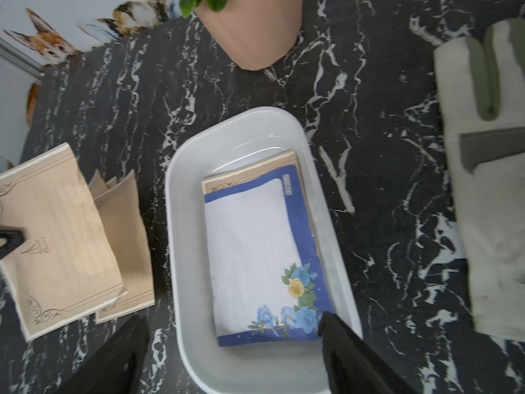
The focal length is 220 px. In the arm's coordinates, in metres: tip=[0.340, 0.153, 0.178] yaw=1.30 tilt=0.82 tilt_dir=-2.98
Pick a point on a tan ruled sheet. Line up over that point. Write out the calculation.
Tan ruled sheet: pixel (60, 273)
Going straight down, the gripper lands at: (295, 289)
Gap right in the image ≈ -0.256 m
Gap up in the image ≈ 0.012 m
Image right, in the arm's axes = (cos(yaw), sin(yaw)) = (cos(1.30), sin(1.30)) = (0.267, 0.964)
Image up, in the arm's axes = (-sin(yaw), cos(yaw)) = (-0.964, 0.267)
Move = gap right · image right + gap up · image up = -0.256 · (0.267, 0.964) + 0.012 · (-0.964, 0.267) = (-0.080, -0.244) m
Target = tip + move = (0.340, 0.153) + (-0.080, -0.244) = (0.260, -0.091) m
Length of the move = √((-0.080)² + (-0.244)²) = 0.257 m
Lined up before the move (within 0.02 m)? 0.257 ≥ 0.02, so no
